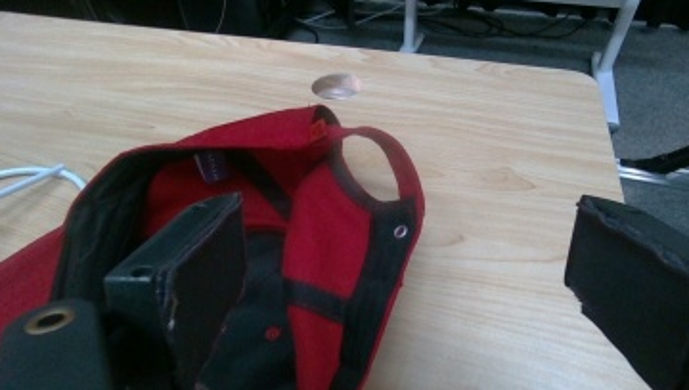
1. So how far away from us is point column 322, row 207 in this picture, in centimeters?
About 23.8 centimeters
2. How much farther away does point column 555, row 65 sit than point column 312, row 199, in centimeters?
About 134.9 centimeters
3. Find out if point column 666, row 213 is farther than 160 centimeters from the camera
No
4. Find the distance between point column 366, row 312 and the camera. (in centimeters)
About 19.7 centimeters
5. How far is point column 203, row 318 from where the picture was taken, in centimeters?
About 7.7 centimeters
6. I'd like the distance from the camera to point column 77, row 130. (in centimeters)
About 38.8 centimeters
